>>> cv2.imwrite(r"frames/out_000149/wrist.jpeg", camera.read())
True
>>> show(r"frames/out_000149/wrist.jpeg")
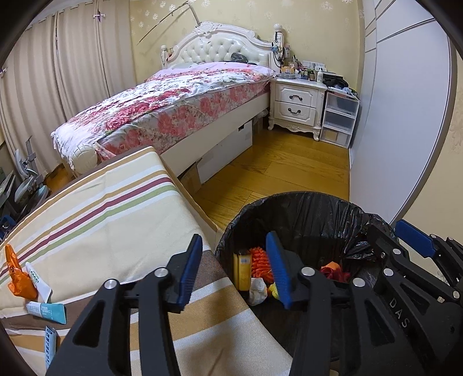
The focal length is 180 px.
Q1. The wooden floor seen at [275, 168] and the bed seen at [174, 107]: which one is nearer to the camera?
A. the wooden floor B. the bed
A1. B

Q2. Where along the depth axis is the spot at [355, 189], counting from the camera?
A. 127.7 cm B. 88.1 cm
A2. B

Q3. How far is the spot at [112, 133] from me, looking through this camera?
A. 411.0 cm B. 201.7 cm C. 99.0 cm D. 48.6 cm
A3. D

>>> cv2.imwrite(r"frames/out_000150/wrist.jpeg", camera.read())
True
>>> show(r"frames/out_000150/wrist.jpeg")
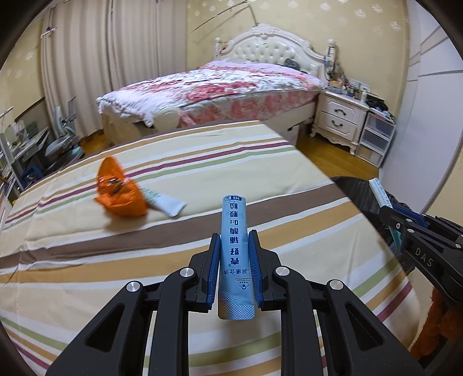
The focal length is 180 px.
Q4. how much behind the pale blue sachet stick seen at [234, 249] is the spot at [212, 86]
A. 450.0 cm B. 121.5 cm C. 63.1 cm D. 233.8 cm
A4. C

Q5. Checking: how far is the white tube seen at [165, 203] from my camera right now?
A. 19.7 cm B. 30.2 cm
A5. A

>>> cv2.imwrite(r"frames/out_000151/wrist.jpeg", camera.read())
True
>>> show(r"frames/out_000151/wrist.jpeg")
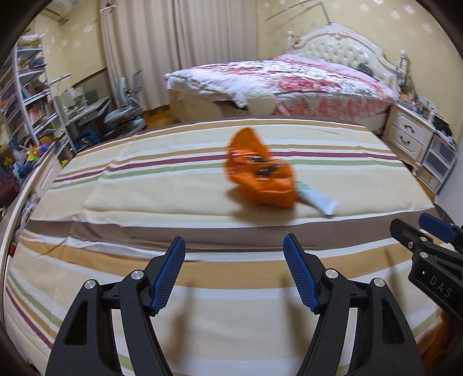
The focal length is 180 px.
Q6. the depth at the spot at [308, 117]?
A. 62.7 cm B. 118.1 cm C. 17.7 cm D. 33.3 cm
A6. D

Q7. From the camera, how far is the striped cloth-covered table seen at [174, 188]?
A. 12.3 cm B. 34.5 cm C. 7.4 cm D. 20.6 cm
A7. D

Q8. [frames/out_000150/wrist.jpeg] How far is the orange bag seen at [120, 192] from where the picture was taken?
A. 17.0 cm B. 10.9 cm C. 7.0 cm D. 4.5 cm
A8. A

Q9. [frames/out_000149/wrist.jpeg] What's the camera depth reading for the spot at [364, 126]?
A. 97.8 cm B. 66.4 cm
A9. A

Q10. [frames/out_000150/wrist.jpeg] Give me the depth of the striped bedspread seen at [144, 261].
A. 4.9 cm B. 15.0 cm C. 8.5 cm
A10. B

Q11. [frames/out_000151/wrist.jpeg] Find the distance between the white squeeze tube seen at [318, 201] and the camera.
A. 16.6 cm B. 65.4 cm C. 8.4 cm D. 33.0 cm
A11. A

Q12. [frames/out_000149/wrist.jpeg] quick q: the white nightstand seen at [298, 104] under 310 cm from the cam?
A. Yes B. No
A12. A

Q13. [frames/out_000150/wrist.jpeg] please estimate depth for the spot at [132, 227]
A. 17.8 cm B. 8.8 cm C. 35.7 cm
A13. A

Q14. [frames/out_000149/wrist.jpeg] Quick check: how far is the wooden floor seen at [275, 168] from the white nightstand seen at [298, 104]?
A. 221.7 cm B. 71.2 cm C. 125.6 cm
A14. B

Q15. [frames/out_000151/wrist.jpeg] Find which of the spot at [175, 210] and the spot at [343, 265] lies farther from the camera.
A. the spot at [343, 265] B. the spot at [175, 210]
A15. B

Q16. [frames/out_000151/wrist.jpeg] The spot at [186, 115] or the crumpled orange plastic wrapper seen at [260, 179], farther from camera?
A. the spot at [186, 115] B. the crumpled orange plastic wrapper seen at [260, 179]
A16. A

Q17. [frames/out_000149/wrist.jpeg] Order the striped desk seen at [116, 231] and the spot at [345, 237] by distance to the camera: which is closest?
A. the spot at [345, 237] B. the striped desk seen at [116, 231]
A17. B

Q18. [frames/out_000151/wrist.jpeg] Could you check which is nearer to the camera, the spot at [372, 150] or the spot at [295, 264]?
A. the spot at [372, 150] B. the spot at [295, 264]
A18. B

